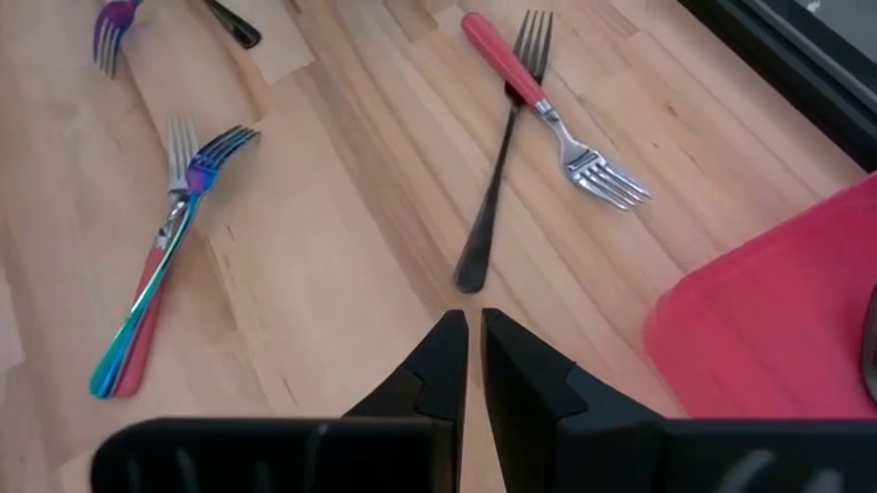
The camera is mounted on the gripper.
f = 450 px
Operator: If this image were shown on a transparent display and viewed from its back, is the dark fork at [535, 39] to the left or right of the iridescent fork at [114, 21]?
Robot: Left
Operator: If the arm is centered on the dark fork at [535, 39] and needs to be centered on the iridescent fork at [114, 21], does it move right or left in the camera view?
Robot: Left
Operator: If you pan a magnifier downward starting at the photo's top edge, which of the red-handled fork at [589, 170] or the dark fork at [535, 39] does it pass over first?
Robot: The dark fork
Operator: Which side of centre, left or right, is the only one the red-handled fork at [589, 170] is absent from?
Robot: Left
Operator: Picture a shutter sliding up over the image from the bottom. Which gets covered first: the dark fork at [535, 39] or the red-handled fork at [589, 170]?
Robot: The red-handled fork
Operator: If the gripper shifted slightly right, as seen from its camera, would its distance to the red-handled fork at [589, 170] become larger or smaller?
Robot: Smaller
